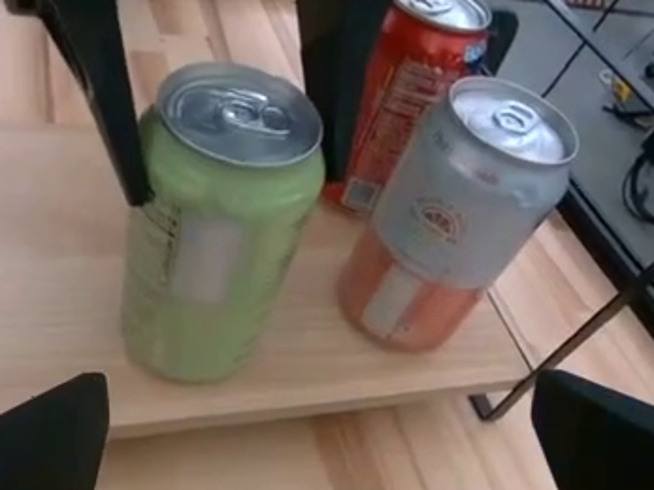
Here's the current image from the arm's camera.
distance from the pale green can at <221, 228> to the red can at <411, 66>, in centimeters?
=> approx. 15.1 centimeters
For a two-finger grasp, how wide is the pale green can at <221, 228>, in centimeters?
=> approx. 6.1 centimeters
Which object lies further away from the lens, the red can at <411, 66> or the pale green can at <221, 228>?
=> the red can
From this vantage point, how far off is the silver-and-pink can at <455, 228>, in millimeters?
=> approx. 247 millimeters
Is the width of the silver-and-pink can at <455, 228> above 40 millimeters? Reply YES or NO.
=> YES
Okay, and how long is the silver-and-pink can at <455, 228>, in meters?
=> approx. 0.133 meters
